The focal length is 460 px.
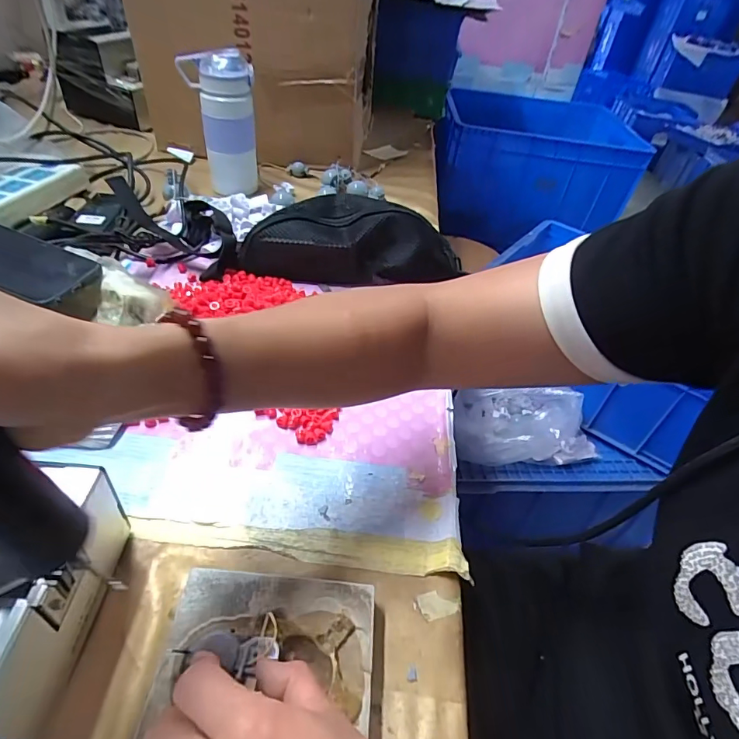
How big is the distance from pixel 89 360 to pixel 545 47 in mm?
2605

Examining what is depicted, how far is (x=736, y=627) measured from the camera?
17.2 cm

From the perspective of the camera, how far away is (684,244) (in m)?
0.197

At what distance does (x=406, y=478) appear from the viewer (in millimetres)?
373

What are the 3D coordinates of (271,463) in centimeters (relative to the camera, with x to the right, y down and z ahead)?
(-8.0, 7.7, 37.4)

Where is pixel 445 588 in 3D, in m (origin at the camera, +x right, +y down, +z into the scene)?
(0.053, 0.152, 0.315)

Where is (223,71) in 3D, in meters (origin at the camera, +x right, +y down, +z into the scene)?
(-0.237, -0.486, 0.744)

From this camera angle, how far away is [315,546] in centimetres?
32.7

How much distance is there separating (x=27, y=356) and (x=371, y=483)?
0.267 meters

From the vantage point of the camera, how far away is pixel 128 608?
0.937 feet

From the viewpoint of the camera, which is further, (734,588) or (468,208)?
(468,208)

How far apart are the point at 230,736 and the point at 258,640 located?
0.075m

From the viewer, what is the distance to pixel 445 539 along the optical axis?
0.333m

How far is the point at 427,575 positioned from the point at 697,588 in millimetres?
170

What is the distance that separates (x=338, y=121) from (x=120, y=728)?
3.098 feet

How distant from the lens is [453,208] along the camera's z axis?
135.8 centimetres

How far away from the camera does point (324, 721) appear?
0.193m

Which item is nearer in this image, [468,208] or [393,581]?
[393,581]

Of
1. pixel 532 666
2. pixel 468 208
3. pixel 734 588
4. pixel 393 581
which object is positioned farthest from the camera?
pixel 468 208

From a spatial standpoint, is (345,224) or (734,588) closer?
(734,588)

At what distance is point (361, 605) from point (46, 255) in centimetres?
44.9

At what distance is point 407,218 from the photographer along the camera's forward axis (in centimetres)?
56.2

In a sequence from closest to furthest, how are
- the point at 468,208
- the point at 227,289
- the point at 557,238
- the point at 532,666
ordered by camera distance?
1. the point at 532,666
2. the point at 227,289
3. the point at 557,238
4. the point at 468,208
